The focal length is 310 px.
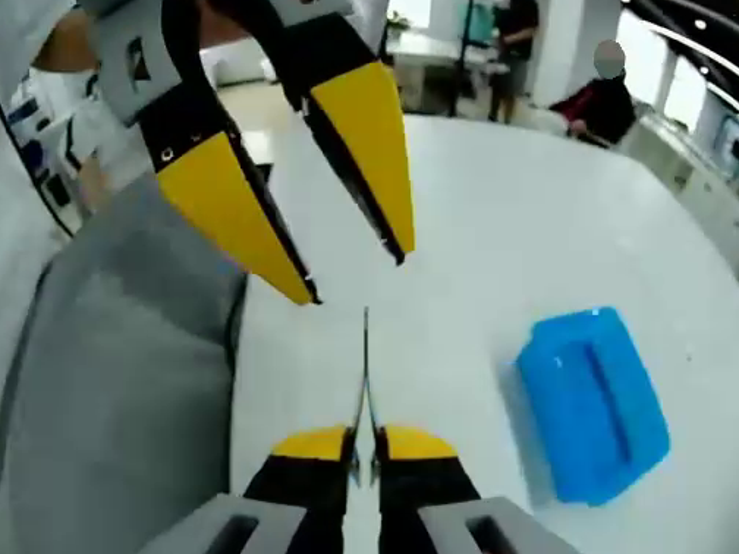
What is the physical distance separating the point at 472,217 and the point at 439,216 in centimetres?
5.1

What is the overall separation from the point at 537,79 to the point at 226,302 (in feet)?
15.204

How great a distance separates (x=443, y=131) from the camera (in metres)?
0.614

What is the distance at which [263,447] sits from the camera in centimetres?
21.4

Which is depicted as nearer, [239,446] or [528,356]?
[239,446]

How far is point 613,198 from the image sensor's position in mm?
513

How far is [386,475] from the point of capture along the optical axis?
7.1 cm

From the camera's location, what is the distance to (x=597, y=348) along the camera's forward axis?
270 mm

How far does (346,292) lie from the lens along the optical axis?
1.054 ft

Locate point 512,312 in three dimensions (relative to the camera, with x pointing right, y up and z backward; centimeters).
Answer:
(15.6, -3.9, -31.3)

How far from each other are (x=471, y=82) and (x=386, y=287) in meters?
2.329

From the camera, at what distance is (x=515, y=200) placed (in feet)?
1.494

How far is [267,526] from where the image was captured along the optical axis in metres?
0.045

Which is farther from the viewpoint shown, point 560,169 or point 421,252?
point 560,169

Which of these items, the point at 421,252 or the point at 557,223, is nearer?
the point at 421,252

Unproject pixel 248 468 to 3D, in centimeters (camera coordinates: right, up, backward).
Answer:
(-9.5, -15.3, -20.0)

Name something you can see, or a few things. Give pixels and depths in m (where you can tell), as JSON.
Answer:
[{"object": "tweezers", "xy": [365, 365]}, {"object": "white table", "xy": [475, 236], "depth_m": 0.389}]

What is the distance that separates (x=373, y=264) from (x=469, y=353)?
144 millimetres
